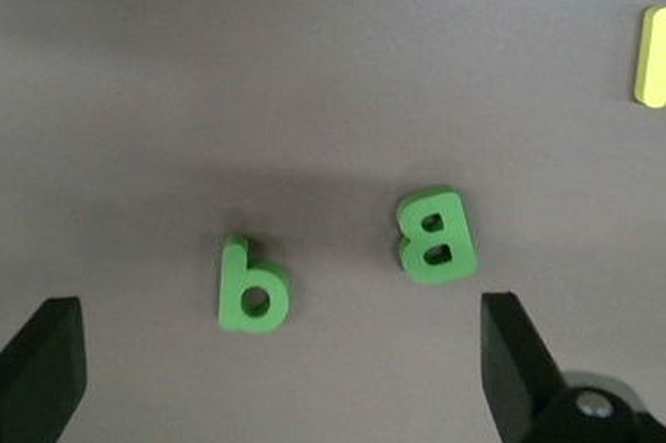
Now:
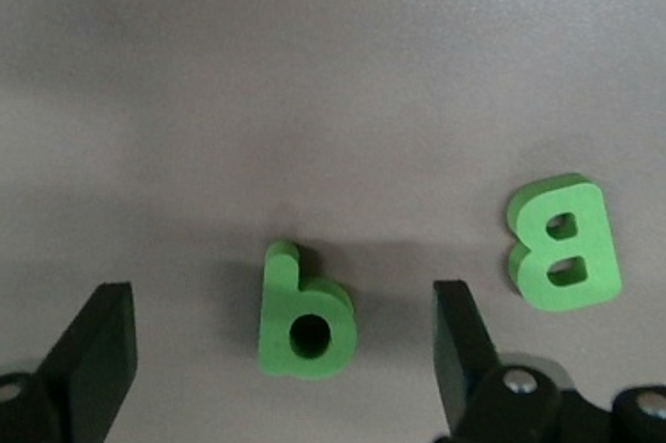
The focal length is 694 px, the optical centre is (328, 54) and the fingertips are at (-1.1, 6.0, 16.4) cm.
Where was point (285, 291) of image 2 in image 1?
[237, 269]
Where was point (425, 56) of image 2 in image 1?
[336, 101]
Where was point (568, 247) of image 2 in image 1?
[437, 238]
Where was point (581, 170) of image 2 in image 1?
[447, 182]
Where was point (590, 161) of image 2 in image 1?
[453, 176]
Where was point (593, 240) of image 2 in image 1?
[455, 232]
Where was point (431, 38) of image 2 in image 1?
[339, 89]
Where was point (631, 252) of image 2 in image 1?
[484, 241]
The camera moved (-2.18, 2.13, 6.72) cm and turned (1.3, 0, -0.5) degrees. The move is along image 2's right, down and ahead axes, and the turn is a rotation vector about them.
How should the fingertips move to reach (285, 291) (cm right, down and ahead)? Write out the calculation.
Same point in image 1: (237, 269)
Lens distortion: small
Without the rotation = (237, 269) rotated by (-1.3, 0, 0.5) degrees = (234, 286)
Parallax in x = 234 - 285 = -51 px
Pixels from centre = 234 - 328 = -94 px
Depth = (focal length × move right - pixels from centre × move ahead) / parallax = (694 × (-2.18) - (-94) × 6.72) / (-51) = (-1512.92 - (-631.68)) / (-51) = -881.24 / (-51) = 17.3 cm
Right of the camera = (x - centre x) × depth / focal length = (285 - 328) × 17.3 / 694 = -1.1 cm
Down from the camera = (y - centre y) × depth / focal length = (291 - 54) × 17.3 / 694 = 5.9 cm
Offset = (right, down, depth) - fingertips = (-1.1, 5.9, 17.3) - (-1.1, 6.0, 16.4) = (0.0, -0.1, 0.9) cm
Between the fingers? maybe
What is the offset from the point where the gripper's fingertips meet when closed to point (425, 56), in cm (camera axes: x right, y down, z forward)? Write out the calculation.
Same point in image 1: (336, 101)
Lens distortion: small
Without the rotation = (336, 101) rotated by (-1.3, 0, 0.5) degrees = (336, 117)
Parallax in x = 336 - 425 = -89 px
Pixels from centre = 336 - 328 = 8 px
Depth = (focal length × move right - pixels from centre × move ahead) / parallax = (694 × (-2.18) - 8 × 6.72) / (-89) = (-1512.92 - 53.76) / (-89) = -1566.68 / (-89) = 17.6 cm
Right of the camera = (x - centre x) × depth / focal length = (425 - 328) × 17.6 / 694 = 2.5 cm
Down from the camera = (y - centre y) × depth / focal length = (56 - 54) × 17.6 / 694 = 0.1 cm
Offset = (right, down, depth) - fingertips = (2.5, 0.1, 17.6) - (-1.1, 6.0, 16.4) = (3.6, -5.9, 1.2) cm
Between the fingers? no
